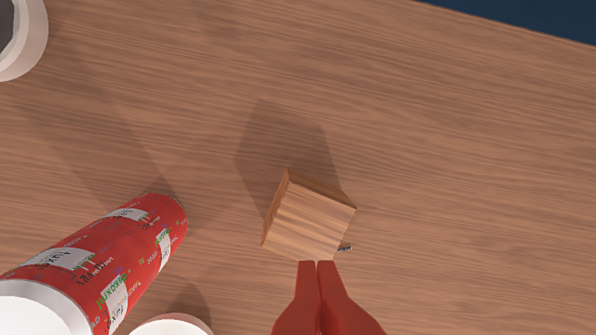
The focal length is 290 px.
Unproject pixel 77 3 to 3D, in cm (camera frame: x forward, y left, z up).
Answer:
(20.9, 16.0, 12.0)

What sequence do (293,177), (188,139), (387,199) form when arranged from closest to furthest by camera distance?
1. (293,177)
2. (188,139)
3. (387,199)

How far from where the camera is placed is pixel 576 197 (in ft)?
0.87

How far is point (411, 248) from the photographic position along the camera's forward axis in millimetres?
263

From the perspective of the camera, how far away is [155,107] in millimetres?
225

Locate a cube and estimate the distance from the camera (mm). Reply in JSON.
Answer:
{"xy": [306, 219], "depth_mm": 196}

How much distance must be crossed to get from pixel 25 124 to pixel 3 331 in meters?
0.18

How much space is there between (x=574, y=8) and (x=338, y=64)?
0.60m

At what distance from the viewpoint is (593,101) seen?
250 mm

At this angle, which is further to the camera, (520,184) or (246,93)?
(520,184)

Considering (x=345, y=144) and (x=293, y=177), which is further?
(x=345, y=144)

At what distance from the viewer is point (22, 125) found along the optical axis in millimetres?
221

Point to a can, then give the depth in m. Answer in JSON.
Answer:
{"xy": [93, 272], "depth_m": 0.129}

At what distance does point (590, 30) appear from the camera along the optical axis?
594 millimetres

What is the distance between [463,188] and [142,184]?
10.89 inches

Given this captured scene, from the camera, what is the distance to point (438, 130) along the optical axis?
0.803 feet

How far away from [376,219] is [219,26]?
0.20 metres

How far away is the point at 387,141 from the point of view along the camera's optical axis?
0.24 m

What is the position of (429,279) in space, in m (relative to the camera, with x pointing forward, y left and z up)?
(0.270, -0.124, -0.106)
